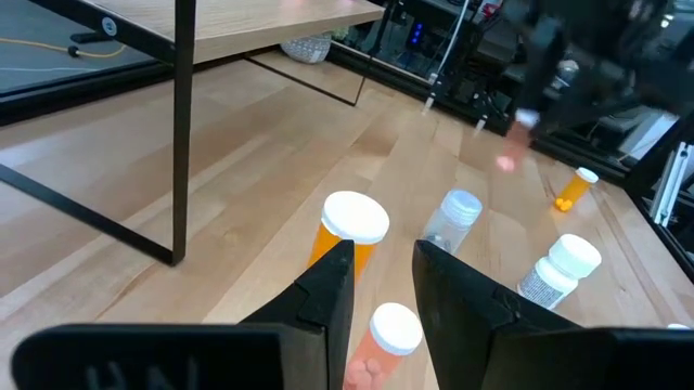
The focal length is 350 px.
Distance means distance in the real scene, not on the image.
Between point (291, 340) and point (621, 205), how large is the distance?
0.721m

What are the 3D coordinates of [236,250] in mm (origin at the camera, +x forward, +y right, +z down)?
(267, -86, 40)

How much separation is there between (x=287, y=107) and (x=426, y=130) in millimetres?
235

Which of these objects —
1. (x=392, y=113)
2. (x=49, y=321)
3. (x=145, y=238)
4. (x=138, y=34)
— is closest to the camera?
(x=138, y=34)

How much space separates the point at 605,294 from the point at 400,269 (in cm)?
24.0

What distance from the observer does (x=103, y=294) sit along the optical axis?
209mm

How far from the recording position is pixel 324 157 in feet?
1.363

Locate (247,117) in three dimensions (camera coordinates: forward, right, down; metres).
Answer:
(0.433, -0.126, -0.101)

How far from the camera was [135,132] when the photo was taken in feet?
1.121

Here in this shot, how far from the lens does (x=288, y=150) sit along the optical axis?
1.325ft

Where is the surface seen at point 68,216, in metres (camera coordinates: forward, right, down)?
(0.244, -0.197, 0.012)

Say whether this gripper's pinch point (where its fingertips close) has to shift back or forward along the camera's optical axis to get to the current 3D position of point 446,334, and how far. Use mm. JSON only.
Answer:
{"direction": "back", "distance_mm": 32}

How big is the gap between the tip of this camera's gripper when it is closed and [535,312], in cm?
5.2

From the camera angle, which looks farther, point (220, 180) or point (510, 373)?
point (220, 180)

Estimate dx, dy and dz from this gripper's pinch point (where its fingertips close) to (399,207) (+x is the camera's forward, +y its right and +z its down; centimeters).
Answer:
(27.2, 4.4, -1.0)

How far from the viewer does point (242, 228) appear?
0.941 feet

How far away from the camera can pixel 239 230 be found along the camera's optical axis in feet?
0.934

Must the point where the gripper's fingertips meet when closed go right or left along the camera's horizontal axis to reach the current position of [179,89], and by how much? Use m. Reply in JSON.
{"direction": "left", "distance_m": 0.092}

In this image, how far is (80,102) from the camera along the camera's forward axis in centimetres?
34.7

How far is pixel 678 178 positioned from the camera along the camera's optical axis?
578mm

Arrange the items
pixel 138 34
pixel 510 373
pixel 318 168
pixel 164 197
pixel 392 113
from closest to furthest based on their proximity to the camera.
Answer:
pixel 510 373 → pixel 138 34 → pixel 164 197 → pixel 318 168 → pixel 392 113

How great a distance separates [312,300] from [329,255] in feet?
0.087

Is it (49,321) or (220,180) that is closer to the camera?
(49,321)

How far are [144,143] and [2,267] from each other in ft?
0.529

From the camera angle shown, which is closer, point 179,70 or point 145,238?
point 179,70

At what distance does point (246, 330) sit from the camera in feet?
0.115

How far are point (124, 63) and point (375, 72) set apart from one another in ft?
1.491
